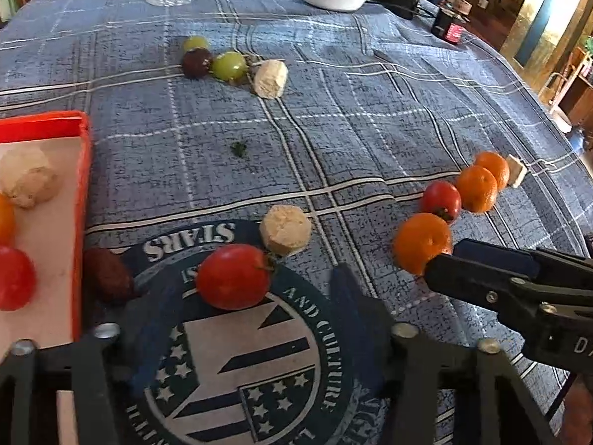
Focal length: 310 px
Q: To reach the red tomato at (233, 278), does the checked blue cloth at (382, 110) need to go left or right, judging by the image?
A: Left
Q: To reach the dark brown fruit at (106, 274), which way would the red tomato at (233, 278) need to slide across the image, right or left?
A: Left
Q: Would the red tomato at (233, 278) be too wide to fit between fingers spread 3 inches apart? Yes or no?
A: No
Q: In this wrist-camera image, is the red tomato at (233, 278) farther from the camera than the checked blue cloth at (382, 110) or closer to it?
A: Closer
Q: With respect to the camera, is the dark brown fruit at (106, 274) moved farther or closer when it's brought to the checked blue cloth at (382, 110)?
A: Farther
